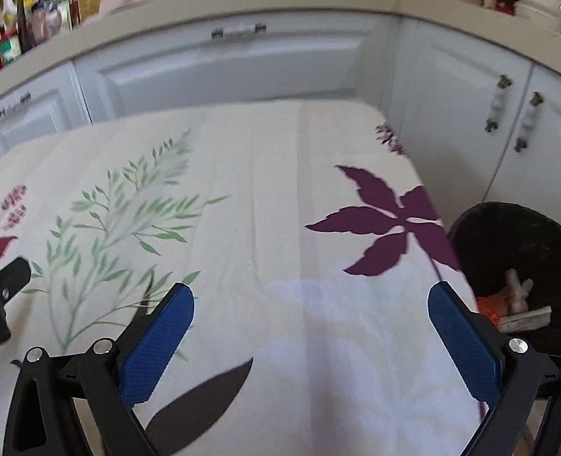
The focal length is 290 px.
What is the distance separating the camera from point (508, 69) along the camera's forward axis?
0.315 metres

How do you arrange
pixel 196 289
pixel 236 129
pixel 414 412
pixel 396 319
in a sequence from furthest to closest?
pixel 236 129
pixel 196 289
pixel 396 319
pixel 414 412

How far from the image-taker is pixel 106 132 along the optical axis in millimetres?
352

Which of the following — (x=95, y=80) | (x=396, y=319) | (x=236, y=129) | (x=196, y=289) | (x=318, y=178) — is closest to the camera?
(x=396, y=319)

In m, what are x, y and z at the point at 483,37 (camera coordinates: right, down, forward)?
(0.364, -0.346, 0.335)

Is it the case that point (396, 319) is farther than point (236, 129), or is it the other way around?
point (236, 129)

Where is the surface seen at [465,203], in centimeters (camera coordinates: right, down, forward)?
(41.5, -5.0, 54.5)

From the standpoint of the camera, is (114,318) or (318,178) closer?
(114,318)

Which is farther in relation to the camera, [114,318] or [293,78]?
[293,78]

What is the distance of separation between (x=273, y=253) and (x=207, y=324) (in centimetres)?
6.3

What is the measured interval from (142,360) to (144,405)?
0.079m

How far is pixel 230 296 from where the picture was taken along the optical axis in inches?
6.58

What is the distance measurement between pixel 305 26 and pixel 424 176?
48.0cm

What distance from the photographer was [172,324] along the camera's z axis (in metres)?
0.096

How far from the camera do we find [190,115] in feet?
1.165

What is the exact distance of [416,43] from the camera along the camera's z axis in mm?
525

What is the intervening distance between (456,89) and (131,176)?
23.85 inches

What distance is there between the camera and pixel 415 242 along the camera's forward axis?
0.598 ft

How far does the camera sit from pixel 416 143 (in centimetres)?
66.6

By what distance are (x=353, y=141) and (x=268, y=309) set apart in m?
0.199

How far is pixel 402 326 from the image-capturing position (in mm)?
144

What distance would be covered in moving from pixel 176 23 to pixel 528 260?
76.8 cm

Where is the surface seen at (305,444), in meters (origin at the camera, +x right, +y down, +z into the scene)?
(0.008, 0.103, 0.106)
